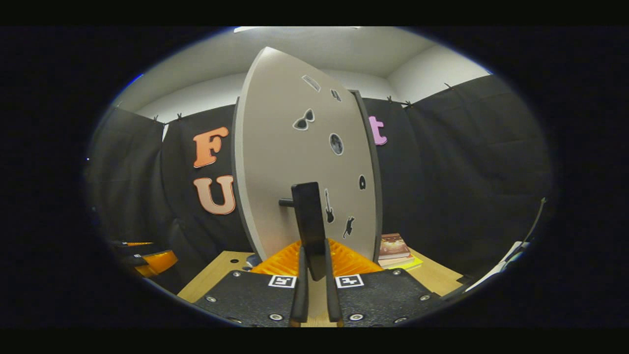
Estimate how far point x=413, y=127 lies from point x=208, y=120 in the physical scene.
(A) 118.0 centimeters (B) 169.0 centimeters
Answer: B
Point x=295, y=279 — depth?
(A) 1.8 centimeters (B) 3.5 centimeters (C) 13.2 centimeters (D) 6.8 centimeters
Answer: D
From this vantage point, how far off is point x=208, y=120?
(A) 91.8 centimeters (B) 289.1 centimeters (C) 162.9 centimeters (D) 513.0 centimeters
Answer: A
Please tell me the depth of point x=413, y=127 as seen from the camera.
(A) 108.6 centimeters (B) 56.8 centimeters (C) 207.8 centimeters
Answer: A
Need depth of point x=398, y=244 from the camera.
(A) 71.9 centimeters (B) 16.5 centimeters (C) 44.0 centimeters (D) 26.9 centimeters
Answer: A
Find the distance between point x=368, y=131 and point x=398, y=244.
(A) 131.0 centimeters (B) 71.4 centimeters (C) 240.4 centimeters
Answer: B
